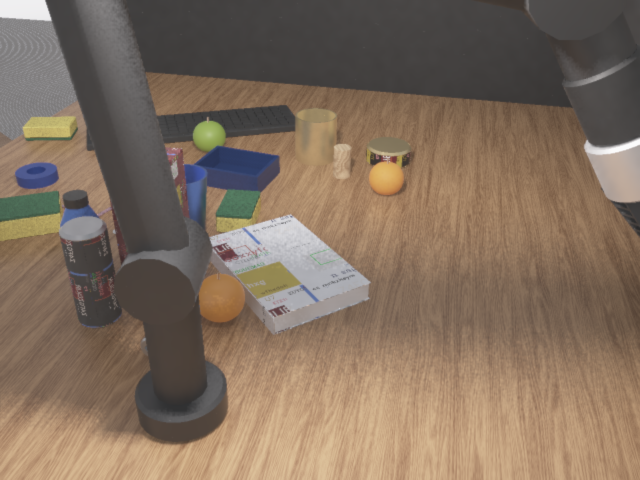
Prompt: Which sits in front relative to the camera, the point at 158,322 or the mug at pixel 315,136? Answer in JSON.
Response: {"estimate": "point at 158,322"}

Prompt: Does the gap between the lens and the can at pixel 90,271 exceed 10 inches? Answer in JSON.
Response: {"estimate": true}

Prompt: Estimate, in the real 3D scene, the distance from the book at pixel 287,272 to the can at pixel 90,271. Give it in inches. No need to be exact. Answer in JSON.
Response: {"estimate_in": 10}

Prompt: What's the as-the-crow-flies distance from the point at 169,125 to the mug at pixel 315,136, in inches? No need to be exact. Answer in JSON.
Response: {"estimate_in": 13}

